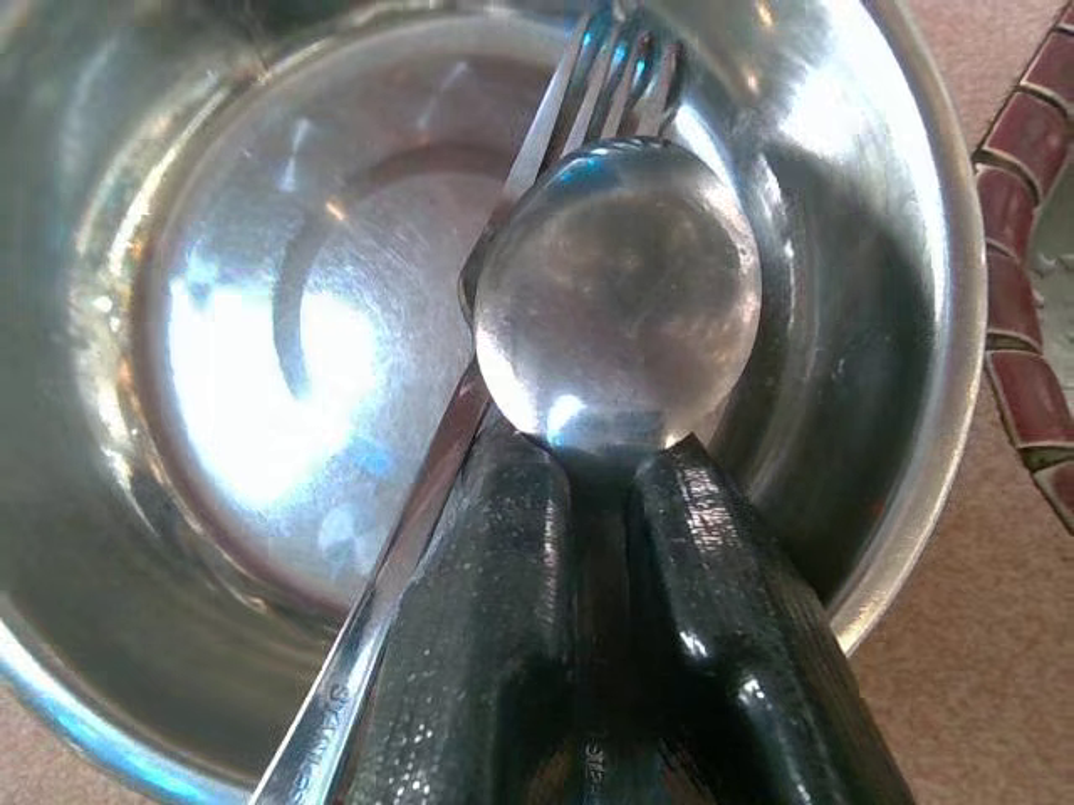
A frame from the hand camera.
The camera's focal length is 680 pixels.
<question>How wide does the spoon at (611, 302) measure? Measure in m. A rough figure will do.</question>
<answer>0.03 m.</answer>
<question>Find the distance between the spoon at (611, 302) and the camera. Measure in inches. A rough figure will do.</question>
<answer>3 in.</answer>
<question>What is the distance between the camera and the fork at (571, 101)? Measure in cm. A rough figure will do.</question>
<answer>13 cm.</answer>
